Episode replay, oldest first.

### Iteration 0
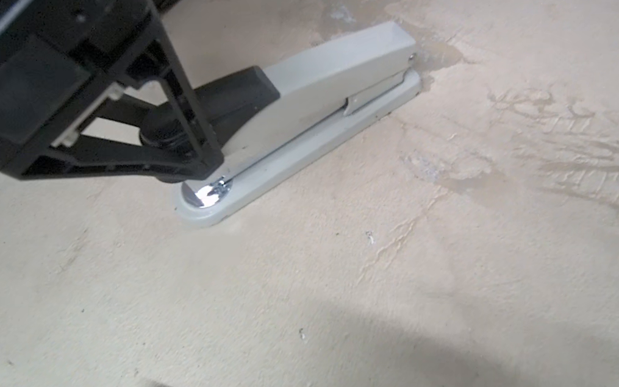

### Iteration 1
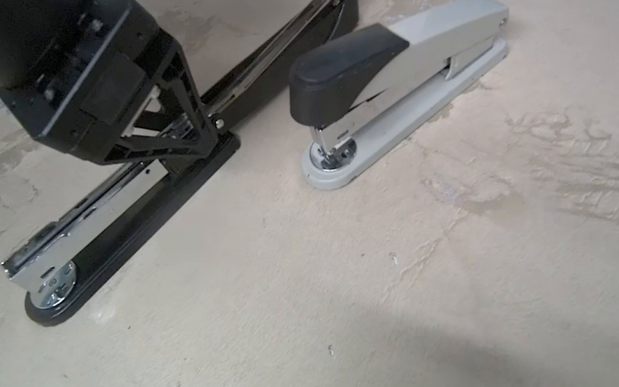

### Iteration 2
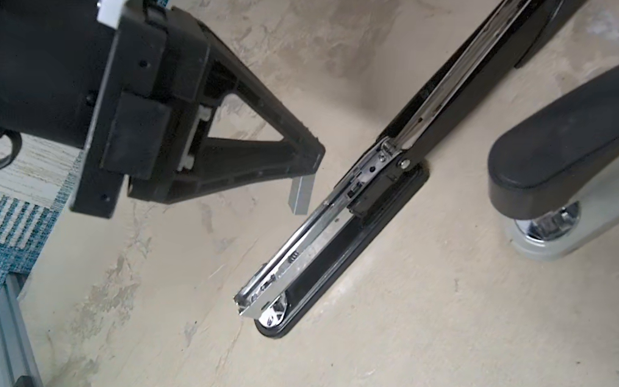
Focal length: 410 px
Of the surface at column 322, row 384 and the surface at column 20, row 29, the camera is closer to the surface at column 20, row 29.
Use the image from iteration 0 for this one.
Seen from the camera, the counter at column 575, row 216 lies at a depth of 185 millimeters.
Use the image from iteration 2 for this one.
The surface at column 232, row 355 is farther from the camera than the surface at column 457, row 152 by 64 millimeters.
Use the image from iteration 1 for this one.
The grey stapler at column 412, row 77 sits 231 millimeters from the camera.
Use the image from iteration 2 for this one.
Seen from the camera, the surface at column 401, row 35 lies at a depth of 299 millimeters.
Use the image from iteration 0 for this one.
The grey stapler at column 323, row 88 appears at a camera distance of 206 millimeters.
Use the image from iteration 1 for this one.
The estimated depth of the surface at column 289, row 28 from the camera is 290 millimeters.
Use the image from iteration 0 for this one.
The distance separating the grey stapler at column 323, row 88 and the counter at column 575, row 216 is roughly 132 millimeters.
